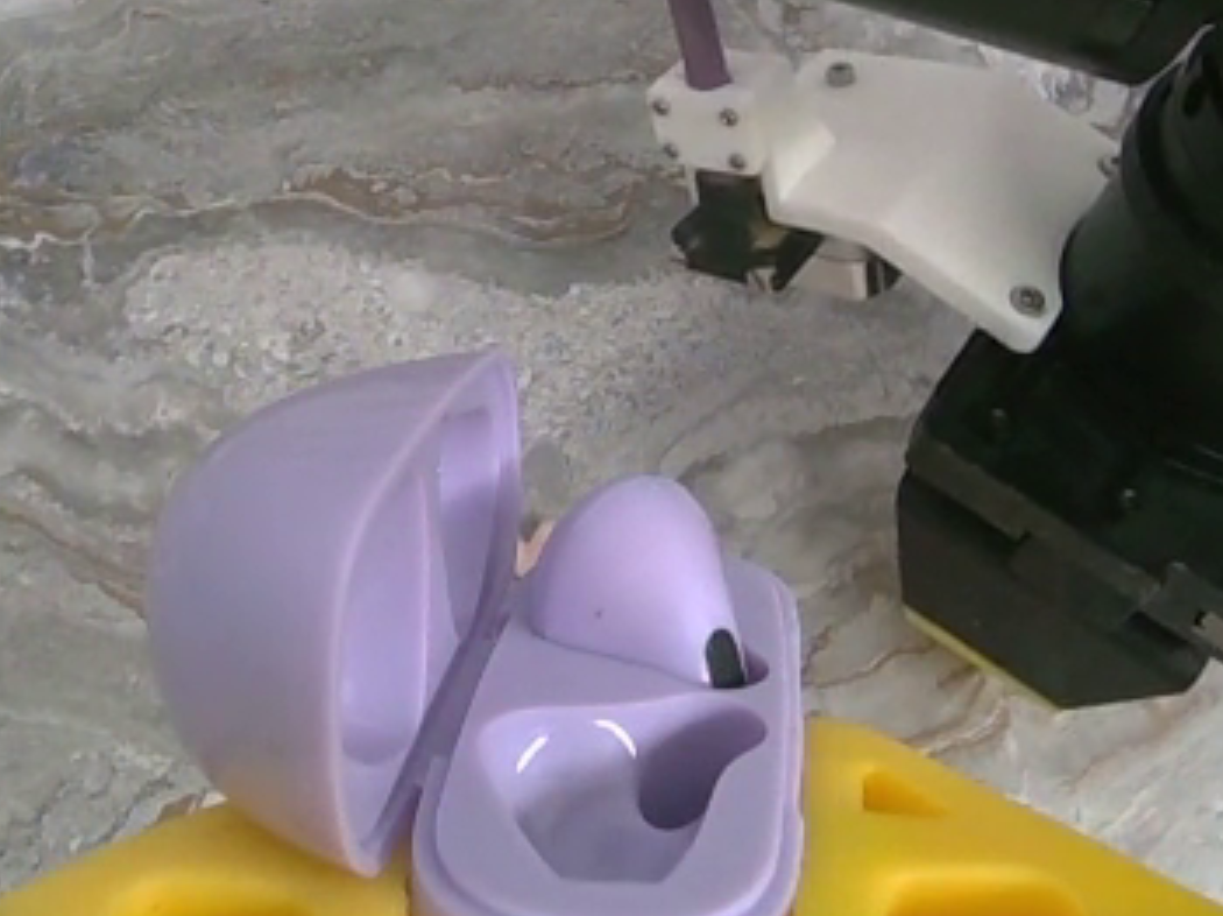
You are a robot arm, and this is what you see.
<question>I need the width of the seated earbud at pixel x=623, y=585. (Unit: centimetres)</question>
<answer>Close to 1.2 centimetres.</answer>
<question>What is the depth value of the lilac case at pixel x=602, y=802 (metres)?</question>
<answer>About 0.079 metres from the camera.</answer>
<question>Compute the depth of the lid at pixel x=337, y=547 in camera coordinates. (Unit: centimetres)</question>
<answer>6.8 centimetres, roughly.</answer>
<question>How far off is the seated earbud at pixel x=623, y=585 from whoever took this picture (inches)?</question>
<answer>Roughly 3.4 inches from the viewpoint.</answer>
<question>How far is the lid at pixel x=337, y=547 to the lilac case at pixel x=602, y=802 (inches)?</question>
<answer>Somewhere around 0.9 inches.</answer>
